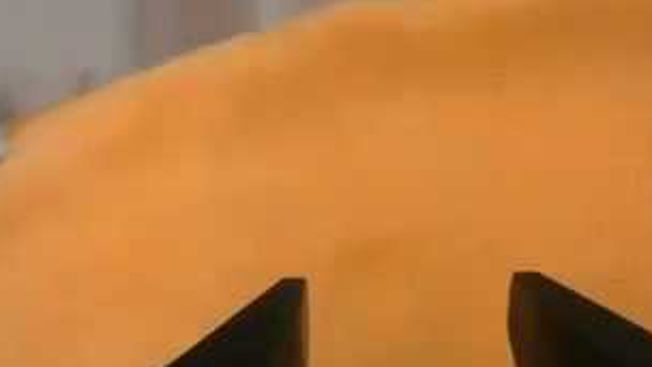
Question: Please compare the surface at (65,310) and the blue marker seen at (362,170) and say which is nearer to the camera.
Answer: This photo doesn't show any blue marker.

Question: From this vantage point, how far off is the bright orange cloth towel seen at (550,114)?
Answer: Roughly 5.8 inches.

